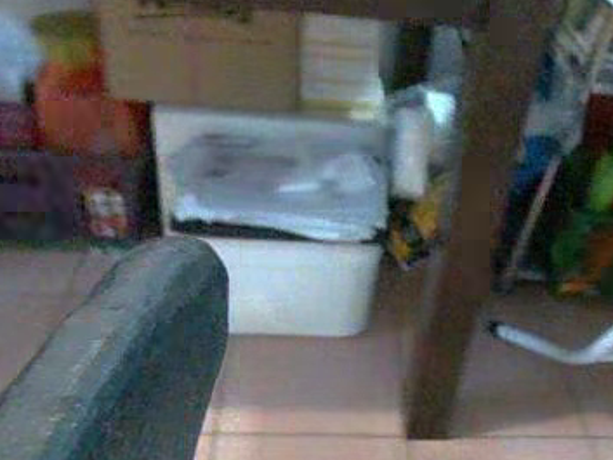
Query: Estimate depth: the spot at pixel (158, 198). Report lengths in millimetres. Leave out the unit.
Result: 1330
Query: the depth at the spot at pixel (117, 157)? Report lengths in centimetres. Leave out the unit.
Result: 124
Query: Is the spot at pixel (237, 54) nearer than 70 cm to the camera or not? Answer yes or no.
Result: No
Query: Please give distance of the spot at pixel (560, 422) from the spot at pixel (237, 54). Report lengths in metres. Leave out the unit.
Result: 0.75
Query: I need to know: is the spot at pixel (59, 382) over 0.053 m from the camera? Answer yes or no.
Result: Yes
